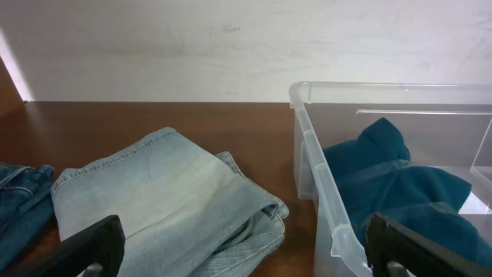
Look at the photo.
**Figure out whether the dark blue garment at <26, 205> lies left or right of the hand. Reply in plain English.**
It's left for the dark blue garment at <26, 205>.

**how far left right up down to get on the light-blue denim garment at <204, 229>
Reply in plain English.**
The move is 0.041 m left and 0.114 m down.

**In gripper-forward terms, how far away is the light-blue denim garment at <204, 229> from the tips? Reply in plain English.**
I'd say 0.109 m.

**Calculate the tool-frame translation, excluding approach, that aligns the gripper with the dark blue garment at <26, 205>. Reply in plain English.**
In the tool frame, pointing the fingers straight at the dark blue garment at <26, 205> calls for a shift of 0.248 m left and 0.117 m down.

